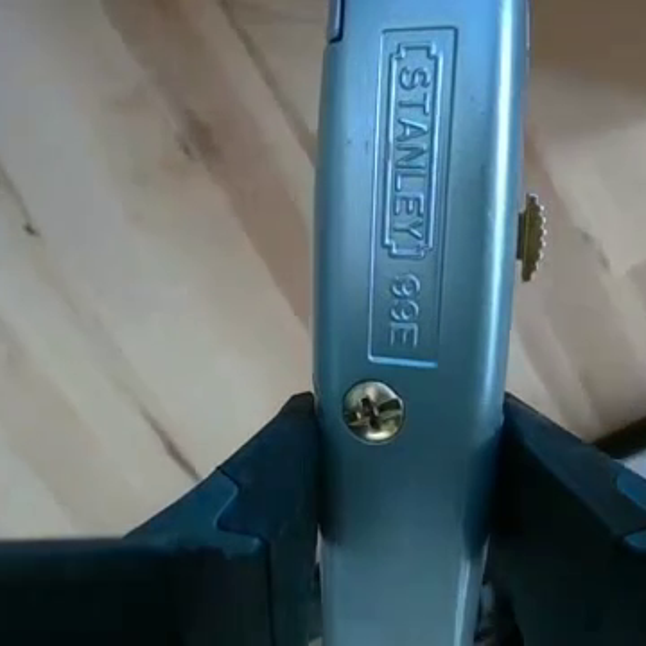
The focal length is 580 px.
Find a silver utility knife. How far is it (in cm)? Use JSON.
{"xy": [426, 56], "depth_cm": 7.9}
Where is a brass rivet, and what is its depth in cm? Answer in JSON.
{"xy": [374, 404], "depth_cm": 8.8}
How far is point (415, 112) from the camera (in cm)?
8.1
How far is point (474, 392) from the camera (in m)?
0.085
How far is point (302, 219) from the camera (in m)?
0.267
